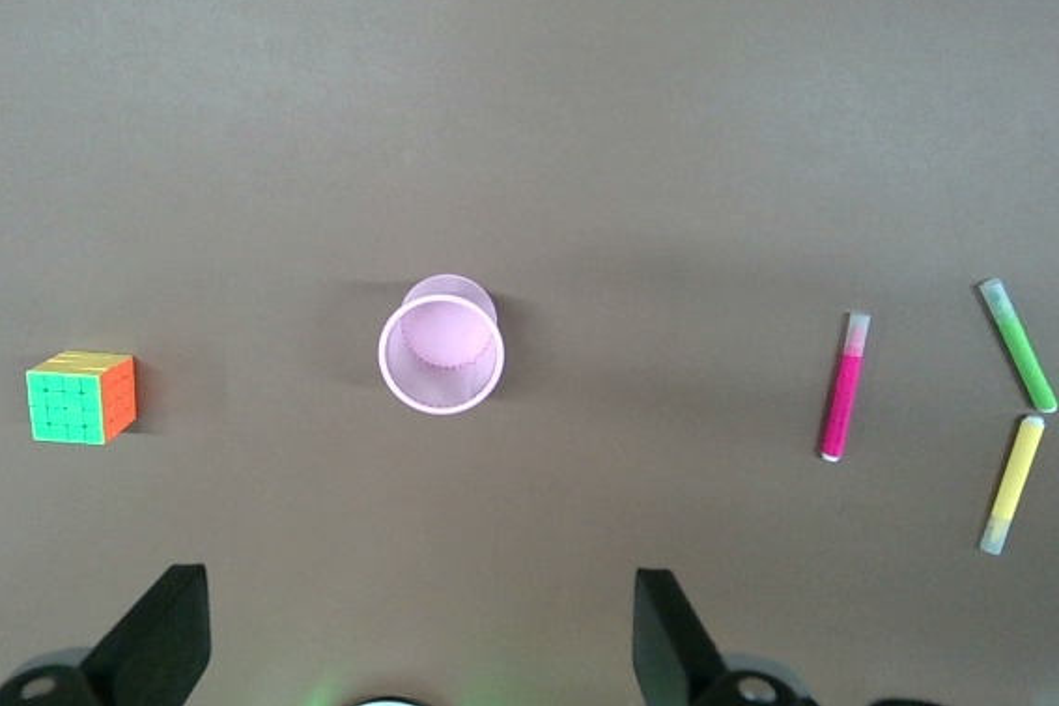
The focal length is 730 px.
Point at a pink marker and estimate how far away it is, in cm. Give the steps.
Pixel: (843, 385)
Edges: (830, 460), (860, 312)
Span in pixels = √((860 − 830)² + (460 − 312)²) = 151 px
True span ≈ 13.2 cm
Depth = focal length × true span / span in pixels = 730 × 13.2 / 151 = 63.8 cm
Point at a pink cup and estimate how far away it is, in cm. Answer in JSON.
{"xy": [441, 346], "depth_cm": 61.4}
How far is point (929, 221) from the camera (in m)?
0.585
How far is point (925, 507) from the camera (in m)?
0.651
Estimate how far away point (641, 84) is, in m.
0.563
